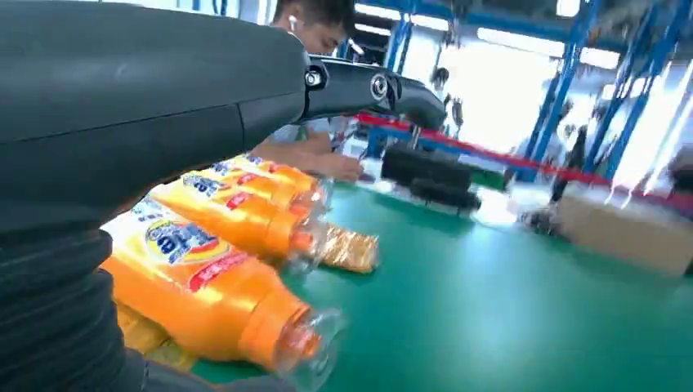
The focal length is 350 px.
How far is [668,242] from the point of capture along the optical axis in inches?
27.96
